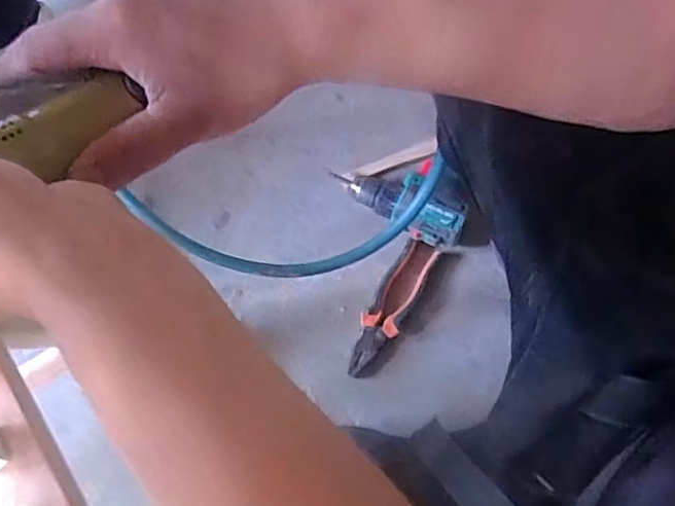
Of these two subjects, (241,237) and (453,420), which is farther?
(241,237)

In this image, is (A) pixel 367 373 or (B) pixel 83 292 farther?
(A) pixel 367 373

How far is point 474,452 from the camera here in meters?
0.493

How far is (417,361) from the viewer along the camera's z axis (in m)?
0.788

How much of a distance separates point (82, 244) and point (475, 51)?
19.7cm

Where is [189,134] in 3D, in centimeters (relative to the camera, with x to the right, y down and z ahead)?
(-6.9, -5.5, 28.7)

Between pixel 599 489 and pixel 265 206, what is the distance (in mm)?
574

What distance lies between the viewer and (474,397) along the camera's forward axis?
2.561ft

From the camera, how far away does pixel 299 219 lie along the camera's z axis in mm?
853

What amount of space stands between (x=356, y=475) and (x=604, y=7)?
23.2 cm

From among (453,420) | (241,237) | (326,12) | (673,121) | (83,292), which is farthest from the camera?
(241,237)

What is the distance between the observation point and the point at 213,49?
10.77 inches

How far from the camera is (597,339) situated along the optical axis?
39.4 centimetres

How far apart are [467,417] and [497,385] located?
55 mm

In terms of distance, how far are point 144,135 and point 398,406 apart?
1.895 ft

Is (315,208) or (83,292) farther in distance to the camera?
(315,208)

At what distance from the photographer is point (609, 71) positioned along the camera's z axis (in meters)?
0.306

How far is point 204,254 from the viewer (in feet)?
1.912

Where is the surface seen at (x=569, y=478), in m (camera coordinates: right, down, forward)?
(0.158, 0.154, 0.435)

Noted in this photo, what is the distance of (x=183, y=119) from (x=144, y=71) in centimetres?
2.7

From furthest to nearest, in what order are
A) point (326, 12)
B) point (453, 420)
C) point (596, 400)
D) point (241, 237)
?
1. point (241, 237)
2. point (453, 420)
3. point (596, 400)
4. point (326, 12)

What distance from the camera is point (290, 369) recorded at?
0.800 m

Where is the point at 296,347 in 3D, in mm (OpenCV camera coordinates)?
(-53, 121, 802)
